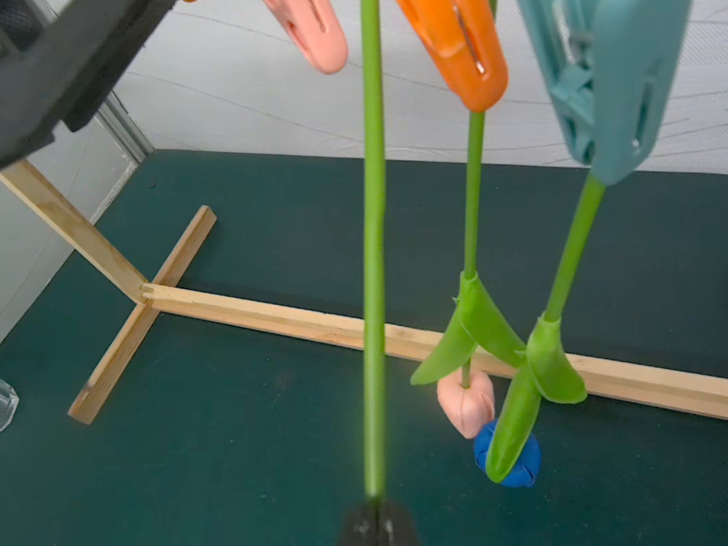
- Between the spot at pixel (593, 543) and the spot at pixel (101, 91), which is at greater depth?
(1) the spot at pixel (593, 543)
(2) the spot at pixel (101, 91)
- (1) the spot at pixel (593, 543)
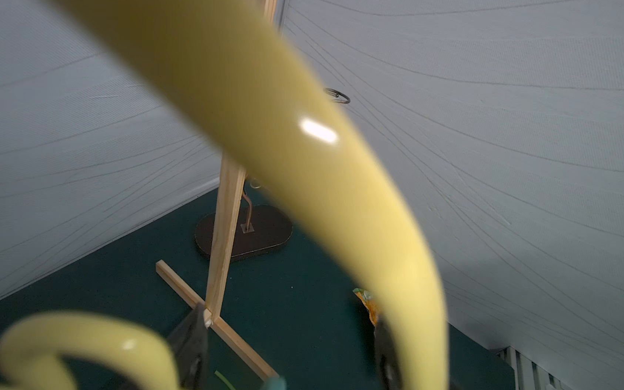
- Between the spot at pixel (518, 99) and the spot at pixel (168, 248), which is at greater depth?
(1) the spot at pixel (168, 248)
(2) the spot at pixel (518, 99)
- (1) the spot at pixel (168, 248)
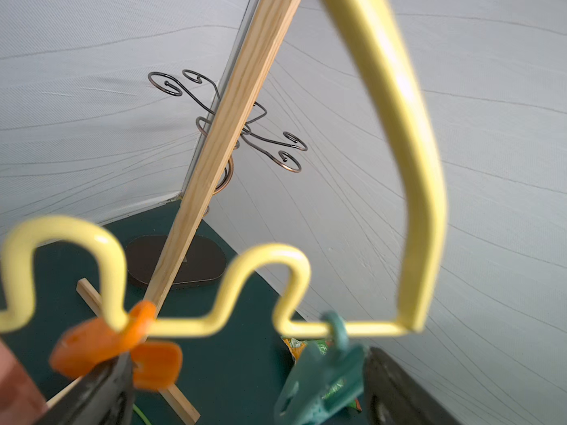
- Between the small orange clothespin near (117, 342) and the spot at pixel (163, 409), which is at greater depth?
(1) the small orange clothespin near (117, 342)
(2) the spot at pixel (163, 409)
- (2) the spot at pixel (163, 409)
